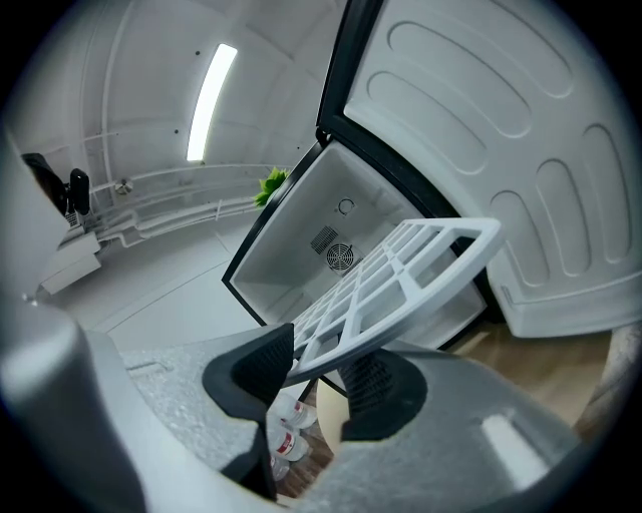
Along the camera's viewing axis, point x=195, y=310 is 1.5 metres out.
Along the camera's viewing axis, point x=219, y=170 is 2.5 metres out.
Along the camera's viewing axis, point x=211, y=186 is 2.4 metres out.
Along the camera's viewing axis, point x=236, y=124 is 2.1 metres out.
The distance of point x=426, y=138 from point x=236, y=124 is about 3.4 metres.
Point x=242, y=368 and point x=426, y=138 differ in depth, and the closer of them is point x=242, y=368.
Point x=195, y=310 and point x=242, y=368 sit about 2.3 metres from each other.
